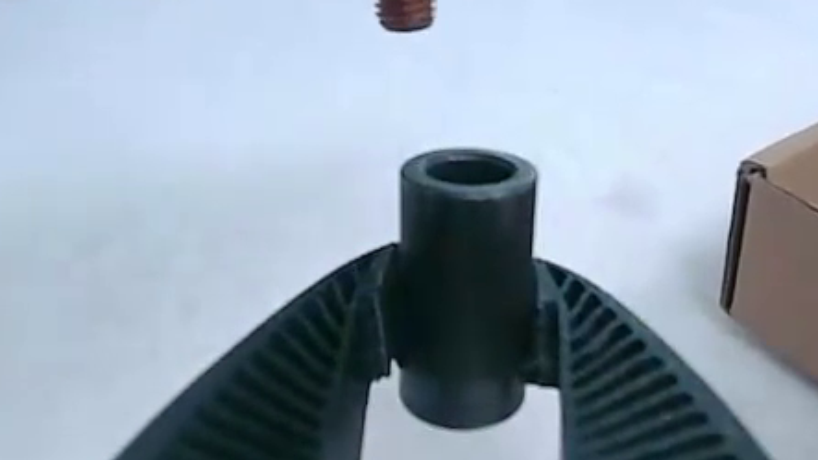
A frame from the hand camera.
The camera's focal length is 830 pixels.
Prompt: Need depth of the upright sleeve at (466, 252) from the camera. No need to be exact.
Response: Roughly 0.12 metres.

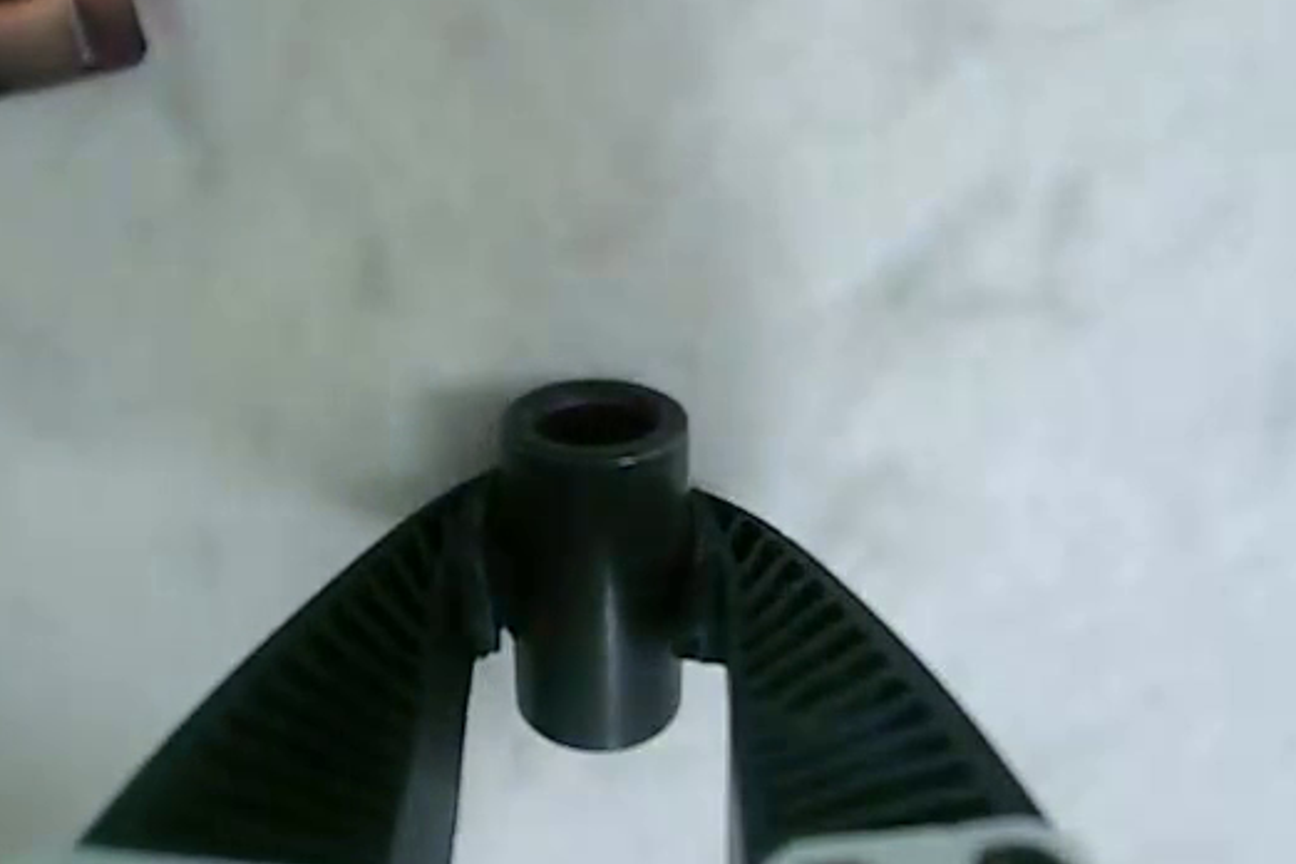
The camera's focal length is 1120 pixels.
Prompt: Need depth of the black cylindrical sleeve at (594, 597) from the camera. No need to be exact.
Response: Roughly 0.12 metres.

